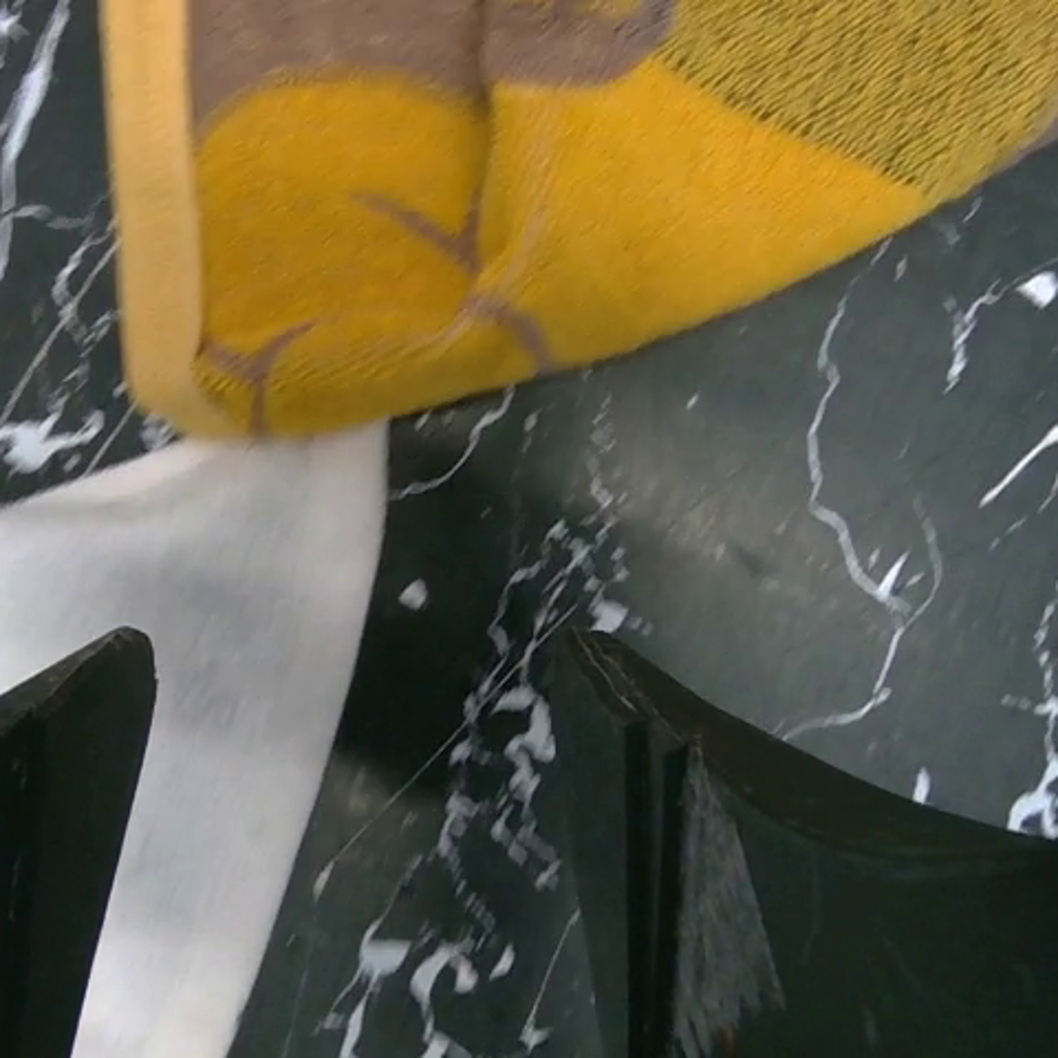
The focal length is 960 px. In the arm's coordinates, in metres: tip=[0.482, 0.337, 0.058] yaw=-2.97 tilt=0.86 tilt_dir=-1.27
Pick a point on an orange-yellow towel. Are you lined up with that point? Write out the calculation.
Orange-yellow towel: pixel (459, 199)
Spot straight below the gripper: (384, 621)
Gap right in the picture ≈ 0.015 m
Gap up in the picture ≈ 0.076 m
Picture right, in the arm's axes = (cos(yaw), sin(yaw)) = (cos(-2.97), sin(-2.97)) = (-0.985, -0.171)
Picture up, in the arm's axes = (-sin(yaw), cos(yaw)) = (0.171, -0.985)
Move = gap right × picture right + gap up × picture up = 0.015 × (-0.985, -0.171) + 0.076 × (0.171, -0.985) = (-0.002, -0.077) m
Target = tip + move = (0.482, 0.337) + (-0.002, -0.077) = (0.480, 0.260) m
Distance to move = √((-0.002)² + (-0.077)²) = 0.077 m
Lined up (within 0.02 m)? 0.077 ≥ 0.02, so no
